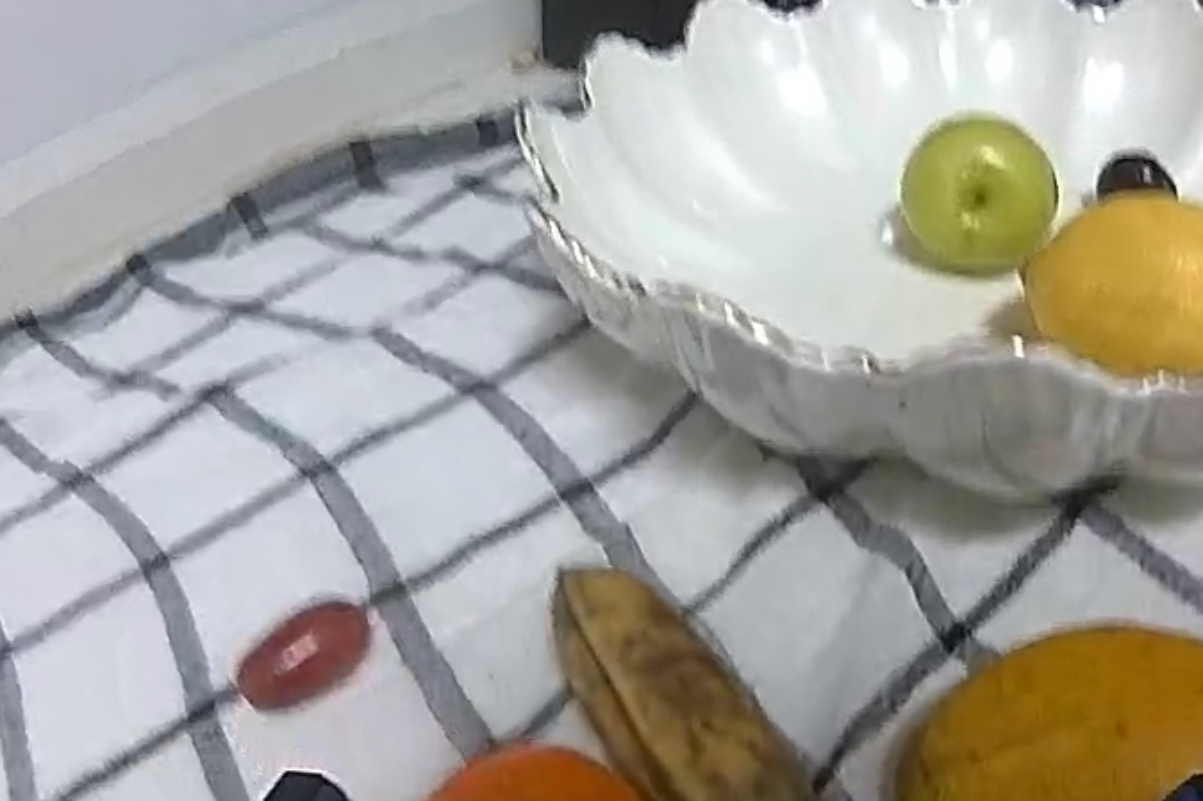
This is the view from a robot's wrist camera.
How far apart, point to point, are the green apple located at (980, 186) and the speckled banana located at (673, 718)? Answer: 0.192 m
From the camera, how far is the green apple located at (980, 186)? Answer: 0.311 m
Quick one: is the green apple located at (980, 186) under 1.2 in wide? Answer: No
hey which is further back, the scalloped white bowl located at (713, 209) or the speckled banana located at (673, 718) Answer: The scalloped white bowl
